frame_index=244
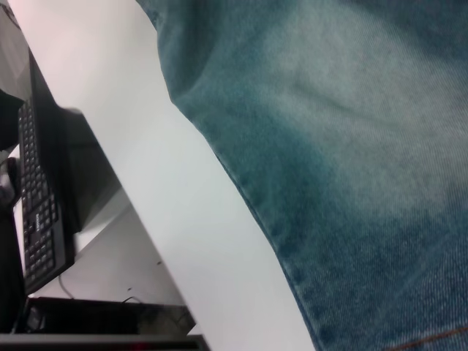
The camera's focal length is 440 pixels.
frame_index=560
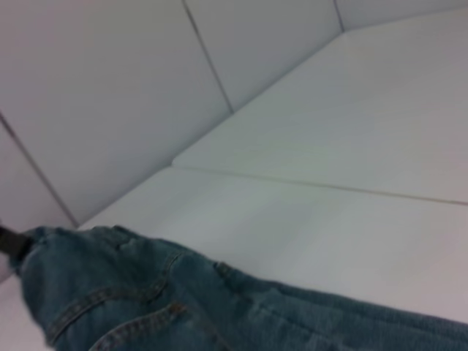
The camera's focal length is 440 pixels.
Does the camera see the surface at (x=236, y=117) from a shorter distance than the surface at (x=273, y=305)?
no
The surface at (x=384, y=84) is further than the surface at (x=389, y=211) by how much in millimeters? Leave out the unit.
278
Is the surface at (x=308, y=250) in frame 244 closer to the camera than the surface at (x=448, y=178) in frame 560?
yes
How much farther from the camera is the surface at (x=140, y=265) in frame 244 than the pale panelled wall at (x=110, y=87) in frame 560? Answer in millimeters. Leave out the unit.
138
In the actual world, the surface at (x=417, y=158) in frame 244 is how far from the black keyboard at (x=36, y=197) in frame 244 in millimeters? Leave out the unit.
795
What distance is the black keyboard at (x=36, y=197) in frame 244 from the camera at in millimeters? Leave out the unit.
865
